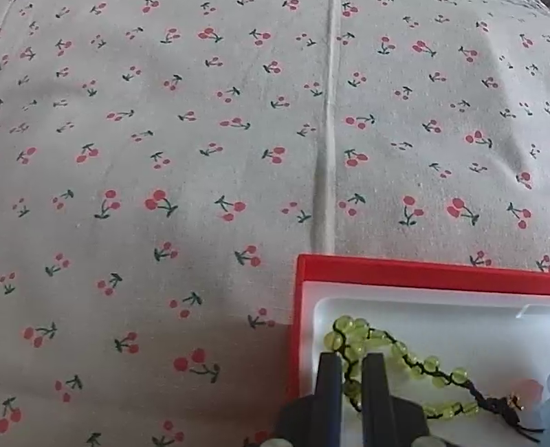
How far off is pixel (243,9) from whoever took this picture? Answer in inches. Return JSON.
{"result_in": 11.7}

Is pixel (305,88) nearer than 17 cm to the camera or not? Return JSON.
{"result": false}

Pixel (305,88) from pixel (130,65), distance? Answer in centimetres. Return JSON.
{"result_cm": 12.6}

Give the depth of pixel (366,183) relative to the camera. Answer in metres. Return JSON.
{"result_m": 0.219}

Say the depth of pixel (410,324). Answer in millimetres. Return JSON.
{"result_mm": 141}

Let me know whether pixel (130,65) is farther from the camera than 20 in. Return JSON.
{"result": false}

